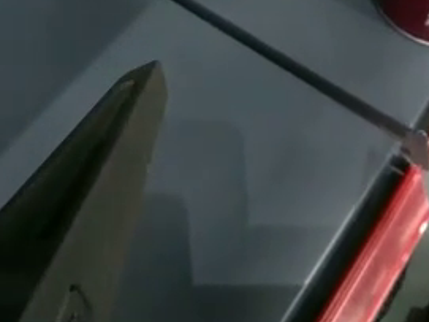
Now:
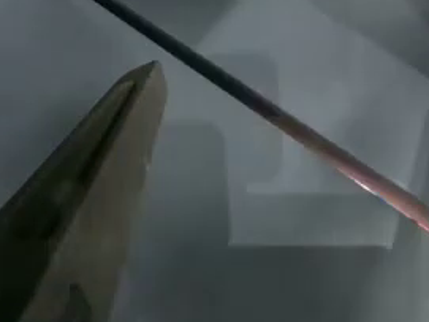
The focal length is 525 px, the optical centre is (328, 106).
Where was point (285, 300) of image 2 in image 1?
[232, 151]
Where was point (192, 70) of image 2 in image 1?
[165, 0]
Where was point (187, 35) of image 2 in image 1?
out of view
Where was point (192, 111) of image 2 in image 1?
[164, 27]
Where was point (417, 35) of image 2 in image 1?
out of view
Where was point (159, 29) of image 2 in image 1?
out of view
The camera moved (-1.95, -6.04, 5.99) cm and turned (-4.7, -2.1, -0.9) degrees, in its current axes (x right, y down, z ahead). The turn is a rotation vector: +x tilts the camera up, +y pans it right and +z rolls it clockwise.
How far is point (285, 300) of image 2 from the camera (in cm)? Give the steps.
In image 1: (232, 151)
Lens distortion: small
Without the rotation = (232, 151) rotated by (4.7, 2.1, 0.9) degrees = (252, 106)
Shift in y = 106 − 300 = -194 px
Pixels from centre = 106 − 106 = 0 px
Depth = (focal length × move down − pixels from centre × move ahead) / shift = (525 × (-6.04) − 0 × 5.99) / (-194) = (-3171 − 0) / (-194) = -3171 / (-194) = 16.3 cm
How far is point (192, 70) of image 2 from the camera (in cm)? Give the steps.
In image 1: (165, 0)
Lens distortion: small
Without the rotation = (165, 0) rotated by (4.7, 2.1, 0.9) degrees = (185, -47)
Shift in y = -47 − 70 = -117 px
Pixels from centre = -47 − 106 = -153 px
Depth = (focal length × move down − pixels from centre × move ahead) / shift = (525 × (-6.04) − (-153) × 5.99) / (-117) = (-3171 − (-916.47)) / (-117) = -2254.53 / (-117) = 19.3 cm
